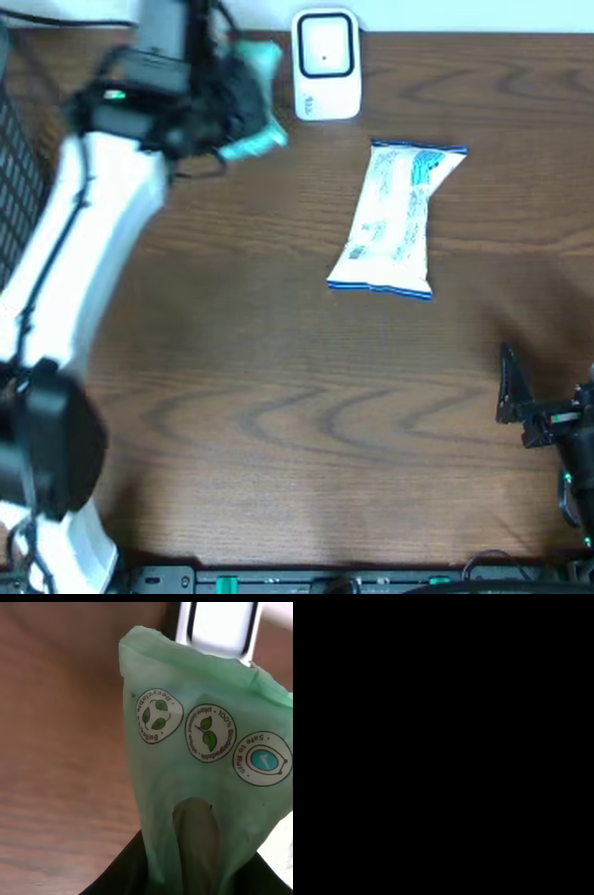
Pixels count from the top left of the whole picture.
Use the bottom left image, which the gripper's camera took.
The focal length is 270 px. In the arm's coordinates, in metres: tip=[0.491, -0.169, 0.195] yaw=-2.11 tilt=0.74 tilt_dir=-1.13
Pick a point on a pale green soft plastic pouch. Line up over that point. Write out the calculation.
Pale green soft plastic pouch: at (239, 765)
Spot straight below the gripper: (181, 842)
Offset right in the picture ≈ 0.007 m
Offset up in the picture ≈ 0.027 m
Picture right, in the arm's axes = (cos(yaw), sin(yaw)) = (cos(-2.11), sin(-2.11)) = (-0.513, -0.858)
Picture up, in the arm's axes = (-sin(yaw), cos(yaw)) = (0.858, -0.513)
Move = offset right × picture right + offset up × picture up = 0.007 × (-0.513, -0.858) + 0.027 × (0.858, -0.513) = (0.020, -0.020) m
New position = tip + move = (0.491, -0.169) + (0.020, -0.020) = (0.511, -0.189) m
Length of the move = √(0.020² + (-0.020)²) = 0.028 m
Already lined up (within 0.02 m)? 0.028 ≥ 0.02, so no
